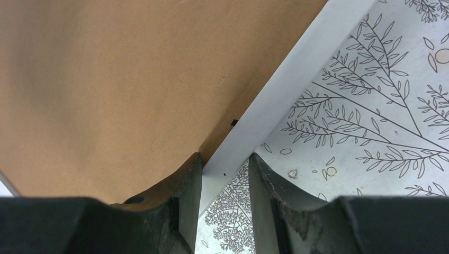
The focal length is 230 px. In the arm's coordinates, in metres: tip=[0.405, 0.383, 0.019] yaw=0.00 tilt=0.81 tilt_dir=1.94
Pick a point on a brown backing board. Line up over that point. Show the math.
Brown backing board: at (133, 75)
Spot straight below the gripper: (225, 157)
Offset right in the picture: about -0.067 m
Offset up in the picture: about 0.055 m
Picture right, in the arm's axes = (cos(yaw), sin(yaw)) = (cos(0.00), sin(0.00)) = (1.000, 0.000)
Picture up, in the arm's axes = (-sin(yaw), cos(yaw)) = (0.000, 1.000)
Move = offset right * picture right + offset up * picture up = -0.067 * (1.000, 0.000) + 0.055 * (0.000, 1.000) = (-0.067, 0.055) m
New position = tip + move = (0.405, 0.383) + (-0.067, 0.055) = (0.338, 0.438) m
Length of the move = sqrt((-0.067)^2 + 0.055^2) = 0.087 m
Lined up before the move (within 0.02 m)? 0.087 >= 0.02, so no
